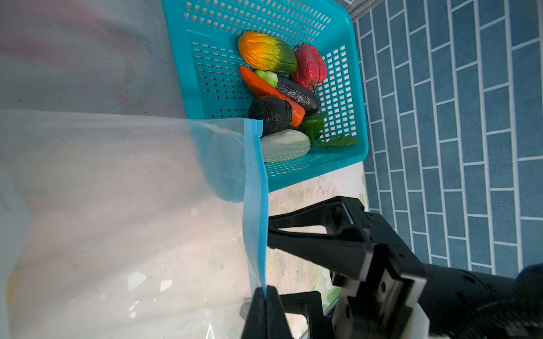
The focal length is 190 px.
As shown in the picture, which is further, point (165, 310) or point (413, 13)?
point (413, 13)

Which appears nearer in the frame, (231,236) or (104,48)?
(104,48)

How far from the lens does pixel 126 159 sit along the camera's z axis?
22.7cm

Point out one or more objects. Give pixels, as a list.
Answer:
- light-blue zipper (255,191)

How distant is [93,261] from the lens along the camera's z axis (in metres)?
0.207

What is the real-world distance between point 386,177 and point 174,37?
0.687 metres

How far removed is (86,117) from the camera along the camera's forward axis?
0.678 ft

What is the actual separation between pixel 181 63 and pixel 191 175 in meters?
0.141

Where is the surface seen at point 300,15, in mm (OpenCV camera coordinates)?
(59, -260, 312)

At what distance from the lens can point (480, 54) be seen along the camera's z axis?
17.12 inches

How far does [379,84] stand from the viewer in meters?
0.593

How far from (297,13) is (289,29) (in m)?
0.029

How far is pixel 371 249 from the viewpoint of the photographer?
4.40 inches

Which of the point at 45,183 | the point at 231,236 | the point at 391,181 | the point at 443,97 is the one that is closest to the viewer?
the point at 45,183

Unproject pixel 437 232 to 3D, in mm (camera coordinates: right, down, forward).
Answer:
(517, 134, 565)

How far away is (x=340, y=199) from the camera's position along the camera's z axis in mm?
161

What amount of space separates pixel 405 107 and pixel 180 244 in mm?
673

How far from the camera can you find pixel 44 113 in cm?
18.8
